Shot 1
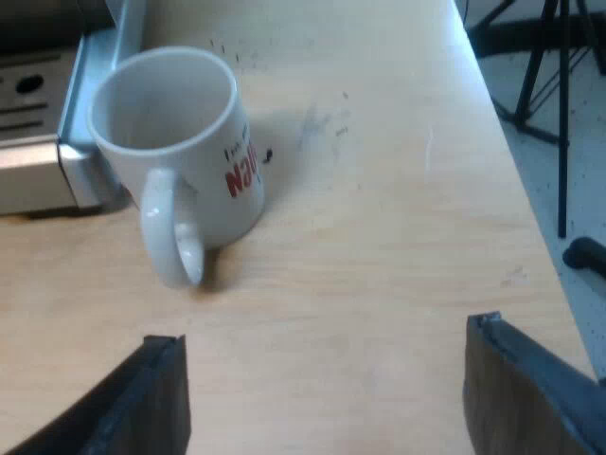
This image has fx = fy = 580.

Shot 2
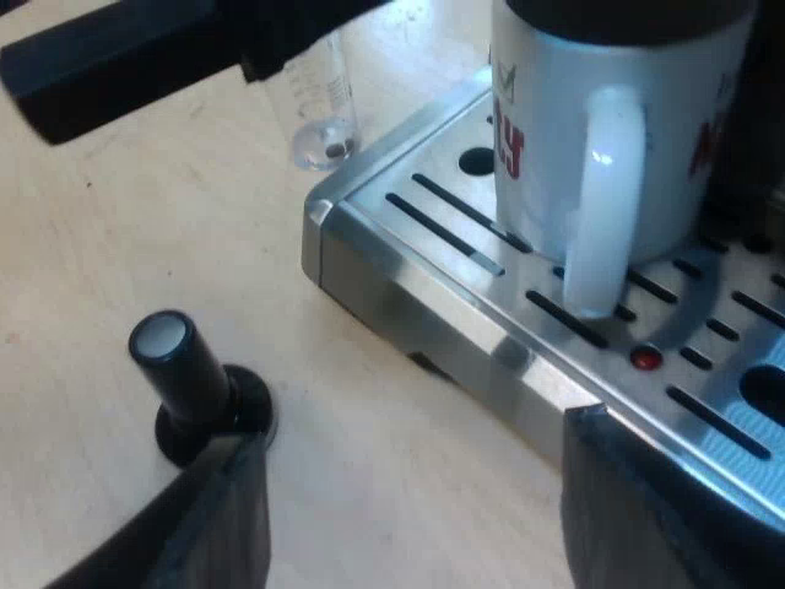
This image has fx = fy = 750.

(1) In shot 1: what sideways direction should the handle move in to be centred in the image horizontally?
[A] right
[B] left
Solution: [A]
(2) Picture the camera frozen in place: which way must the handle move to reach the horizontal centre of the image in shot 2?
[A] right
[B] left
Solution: [B]
